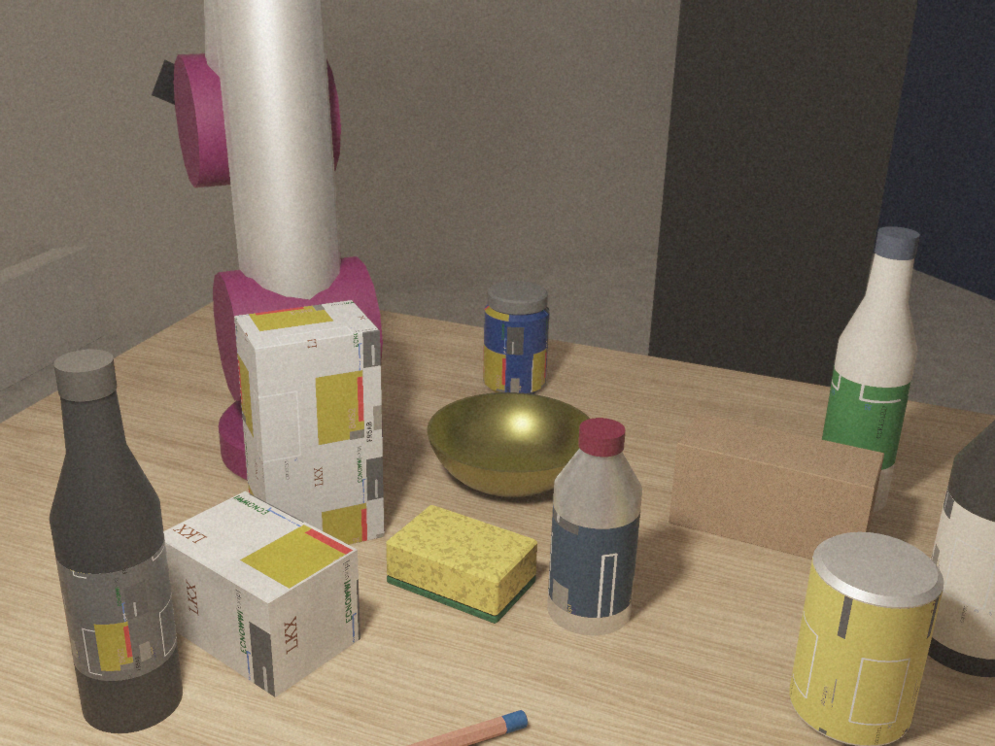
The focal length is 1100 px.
[request] How long would a straight line from the sponge at column 462, row 562 to the bowl at column 506, row 441 be in centimetres?
[reply] 23.1
[request] the depth at the bowl at column 506, row 441 in centimetres?
[reply] 97.8
[request] The sponge at column 462, row 562 nearer to the lens than the jar at column 516, row 337?
[reply] yes
[request] Where along the depth axis is the box at column 314, row 416, counting from the camera in centimetres?
[reply] 78.4
[request] Please determine whether pixel column 826, row 695 is closer to the camera than pixel column 682, row 537.
[reply] yes
[request] How far back from the lens is pixel column 86, row 58 in centimetres?
[reply] 302.0
